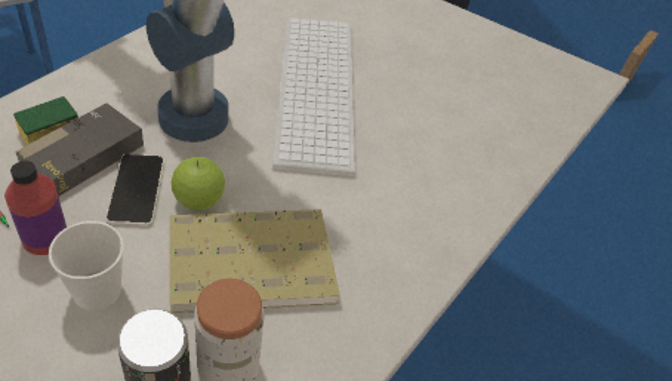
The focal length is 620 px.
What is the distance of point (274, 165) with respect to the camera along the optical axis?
3.161 feet

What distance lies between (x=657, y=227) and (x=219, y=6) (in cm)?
179.1

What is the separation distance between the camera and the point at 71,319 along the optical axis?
737 mm

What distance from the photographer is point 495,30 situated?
4.407 ft

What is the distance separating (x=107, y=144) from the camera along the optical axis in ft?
2.974

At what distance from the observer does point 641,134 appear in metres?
2.473

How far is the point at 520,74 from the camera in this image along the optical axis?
123.9 cm

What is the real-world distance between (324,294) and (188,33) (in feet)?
1.343

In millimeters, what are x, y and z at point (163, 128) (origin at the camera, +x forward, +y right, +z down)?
(987, -285, -103)

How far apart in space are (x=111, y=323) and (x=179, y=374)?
0.160 metres

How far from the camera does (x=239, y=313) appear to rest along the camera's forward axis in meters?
0.626

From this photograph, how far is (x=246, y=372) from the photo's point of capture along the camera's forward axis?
679mm

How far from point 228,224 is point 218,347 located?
25.9 centimetres

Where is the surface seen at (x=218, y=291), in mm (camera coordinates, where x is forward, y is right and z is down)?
(641, -126, 107)
